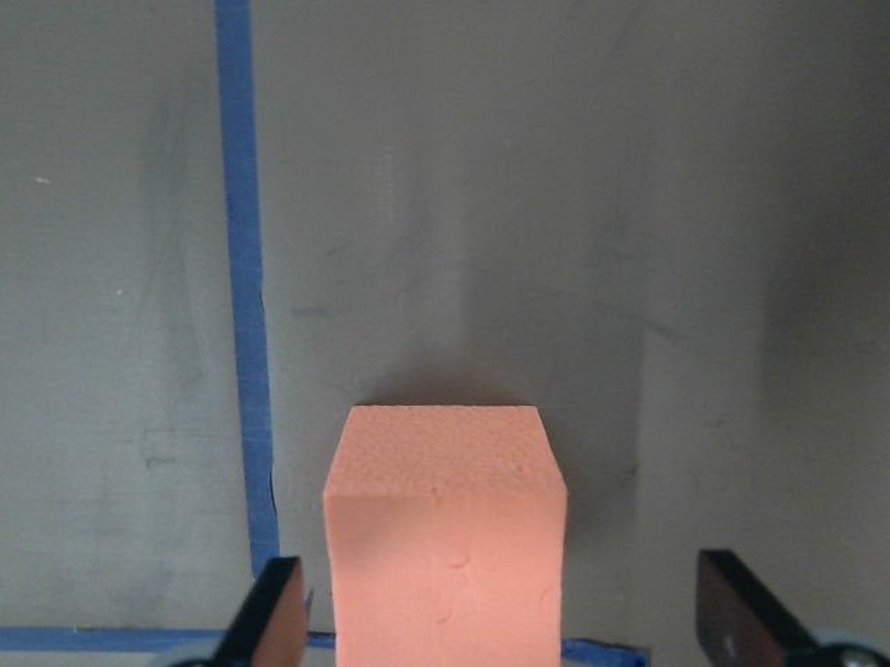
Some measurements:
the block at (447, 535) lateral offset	left: 1.2 cm
